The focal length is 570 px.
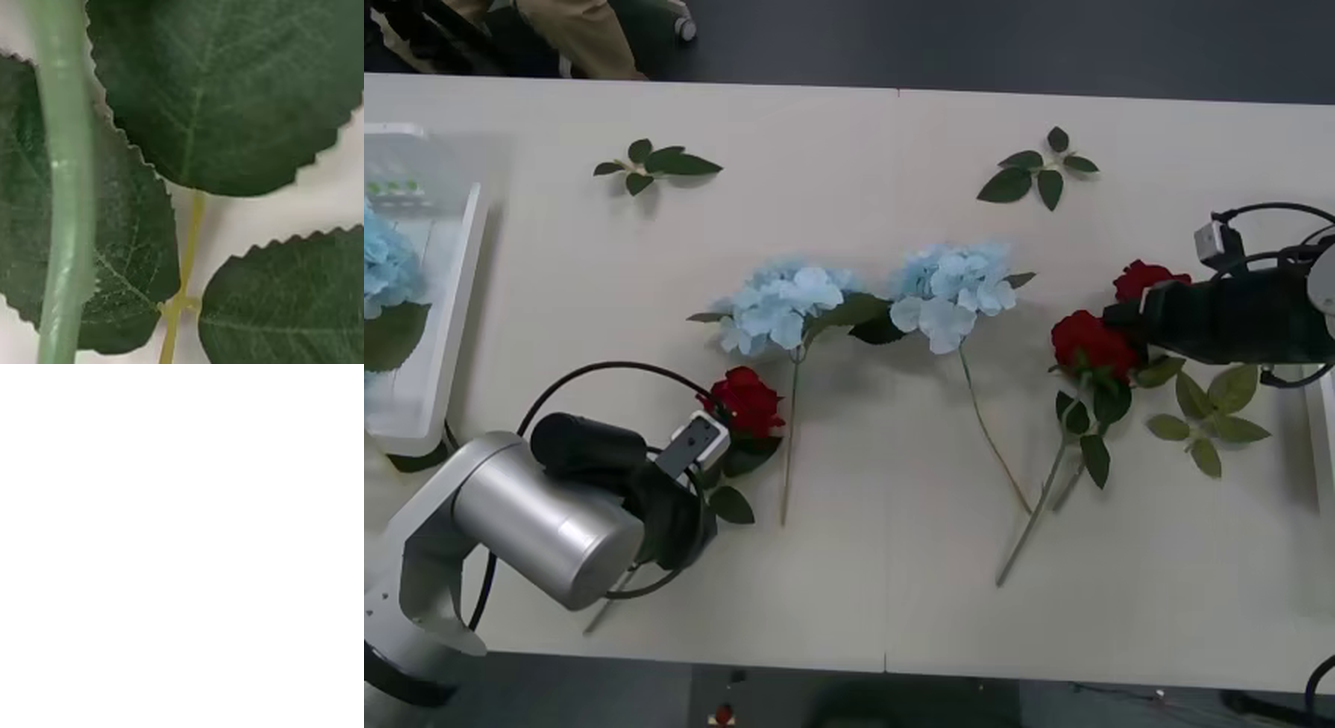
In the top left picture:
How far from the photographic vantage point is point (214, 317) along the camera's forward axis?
105 millimetres

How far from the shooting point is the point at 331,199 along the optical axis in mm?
107

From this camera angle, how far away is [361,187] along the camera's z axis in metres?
0.11

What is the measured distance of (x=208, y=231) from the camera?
0.332 feet

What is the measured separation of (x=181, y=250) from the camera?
0.333 feet

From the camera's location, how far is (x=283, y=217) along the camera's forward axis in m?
0.11
